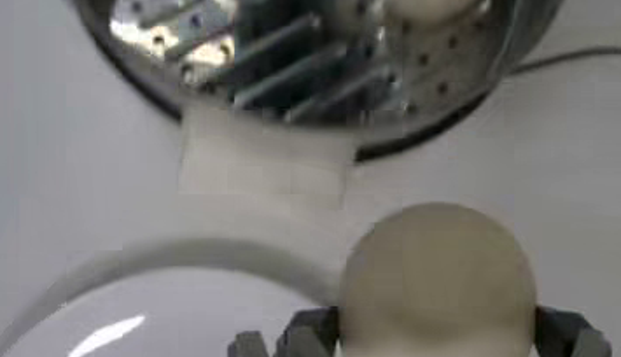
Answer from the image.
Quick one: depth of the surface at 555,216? About 49.8 cm from the camera.
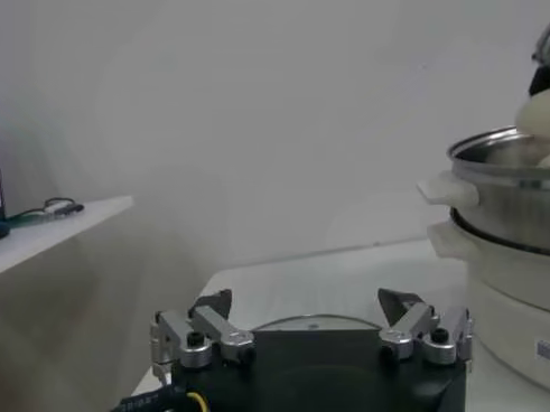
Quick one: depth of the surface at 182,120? About 73.8 cm from the camera.
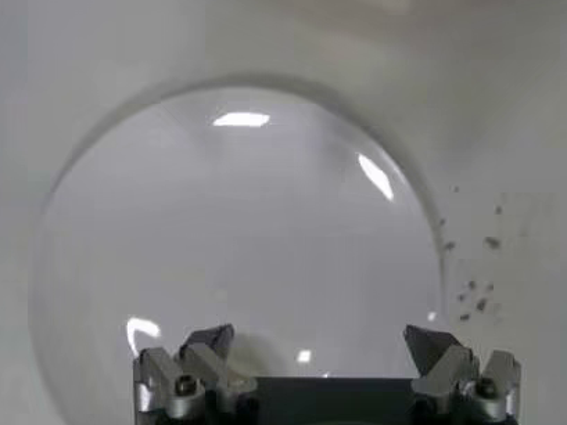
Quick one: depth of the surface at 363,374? About 37.5 cm from the camera.
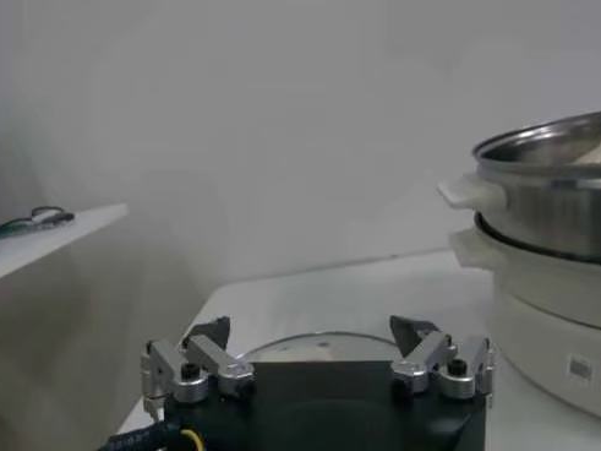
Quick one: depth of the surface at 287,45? About 67.6 cm from the camera.
